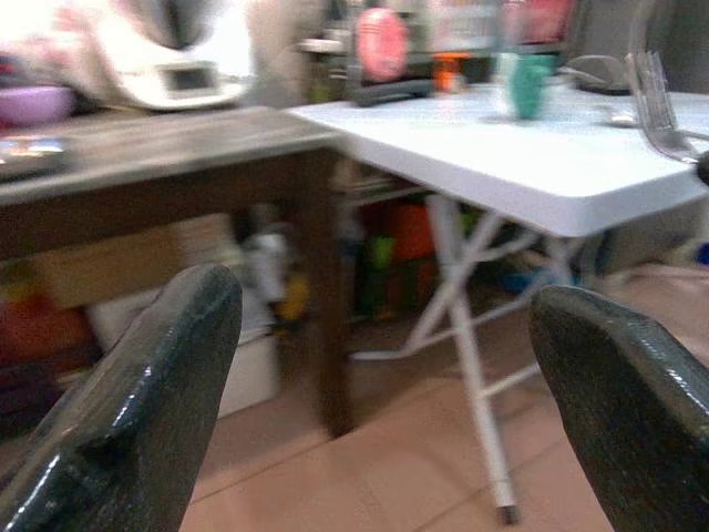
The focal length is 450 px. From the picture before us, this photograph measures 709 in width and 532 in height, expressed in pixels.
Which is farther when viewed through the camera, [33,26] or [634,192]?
[33,26]

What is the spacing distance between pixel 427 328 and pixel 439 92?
1.823ft

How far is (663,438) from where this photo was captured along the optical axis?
6.2 cm

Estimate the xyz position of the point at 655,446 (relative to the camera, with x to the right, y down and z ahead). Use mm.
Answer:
(42, 26, 63)

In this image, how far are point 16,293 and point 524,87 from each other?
44.89 inches

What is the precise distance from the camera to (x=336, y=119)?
847 mm

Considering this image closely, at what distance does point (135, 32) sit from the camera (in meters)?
0.94

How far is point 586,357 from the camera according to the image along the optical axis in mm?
80

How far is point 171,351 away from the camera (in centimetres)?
6.7

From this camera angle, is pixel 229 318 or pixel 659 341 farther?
pixel 229 318

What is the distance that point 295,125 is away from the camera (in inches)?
31.61

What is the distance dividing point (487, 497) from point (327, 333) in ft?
1.53

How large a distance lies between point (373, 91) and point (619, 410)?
0.95m

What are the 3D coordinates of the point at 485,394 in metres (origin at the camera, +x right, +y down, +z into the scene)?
(0.266, 0.279, 0.962)

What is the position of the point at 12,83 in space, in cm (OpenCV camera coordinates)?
(-75.5, -38.9, 96.6)

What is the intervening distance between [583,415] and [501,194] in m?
0.44

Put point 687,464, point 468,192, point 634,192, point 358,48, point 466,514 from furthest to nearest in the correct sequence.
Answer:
point 358,48
point 466,514
point 468,192
point 634,192
point 687,464

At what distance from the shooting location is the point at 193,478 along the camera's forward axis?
78 mm

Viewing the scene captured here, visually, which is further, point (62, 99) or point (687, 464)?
point (62, 99)

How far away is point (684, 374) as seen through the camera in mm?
64

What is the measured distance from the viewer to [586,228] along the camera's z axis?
443 millimetres

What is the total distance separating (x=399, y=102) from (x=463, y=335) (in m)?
0.52

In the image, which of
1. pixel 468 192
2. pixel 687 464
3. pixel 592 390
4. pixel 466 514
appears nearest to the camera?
pixel 687 464
